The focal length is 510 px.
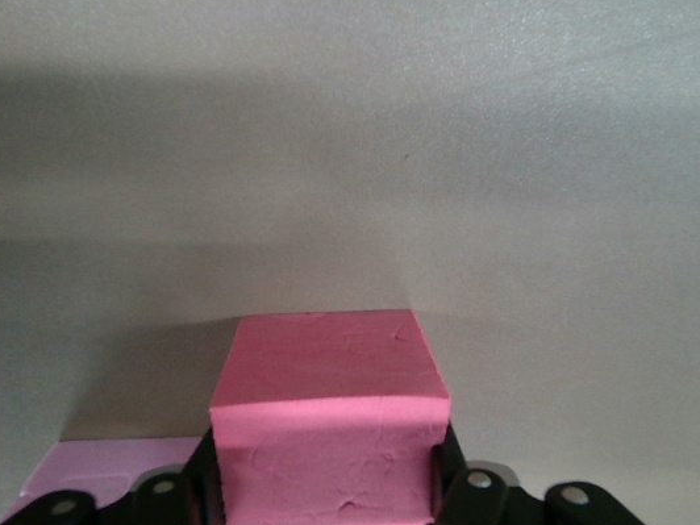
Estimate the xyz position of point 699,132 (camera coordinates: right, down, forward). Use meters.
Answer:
(0.117, -0.044, 0.164)

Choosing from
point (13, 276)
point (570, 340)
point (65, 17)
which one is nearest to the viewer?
point (65, 17)

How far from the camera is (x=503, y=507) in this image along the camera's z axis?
10.6 cm

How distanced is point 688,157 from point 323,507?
160 mm

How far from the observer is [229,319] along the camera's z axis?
0.177 meters

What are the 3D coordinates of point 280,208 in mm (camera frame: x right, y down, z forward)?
(-22, -17, 165)

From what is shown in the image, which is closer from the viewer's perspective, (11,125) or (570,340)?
(11,125)

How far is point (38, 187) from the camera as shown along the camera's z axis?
15.9cm

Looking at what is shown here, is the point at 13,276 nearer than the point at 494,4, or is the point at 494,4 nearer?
the point at 494,4

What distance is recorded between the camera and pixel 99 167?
0.158m

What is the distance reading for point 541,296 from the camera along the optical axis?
0.596ft

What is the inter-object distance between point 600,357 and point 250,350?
13.2cm

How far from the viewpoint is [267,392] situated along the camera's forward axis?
0.416 ft

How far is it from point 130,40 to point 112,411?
0.417 ft

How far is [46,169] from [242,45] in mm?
71

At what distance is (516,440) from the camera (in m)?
0.203

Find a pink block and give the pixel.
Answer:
(330, 442)

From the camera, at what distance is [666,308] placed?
18.7 centimetres
